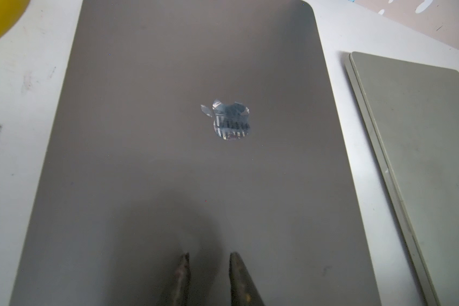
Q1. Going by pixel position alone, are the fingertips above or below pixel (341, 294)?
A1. above

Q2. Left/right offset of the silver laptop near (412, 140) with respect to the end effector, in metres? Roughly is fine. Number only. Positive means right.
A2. 0.21

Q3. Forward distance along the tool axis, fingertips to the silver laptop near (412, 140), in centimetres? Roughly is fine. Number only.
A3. 11

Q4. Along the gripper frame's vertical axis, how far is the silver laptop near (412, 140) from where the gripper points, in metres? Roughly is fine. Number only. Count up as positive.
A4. 0.02

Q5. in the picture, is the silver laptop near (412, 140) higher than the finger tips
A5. yes

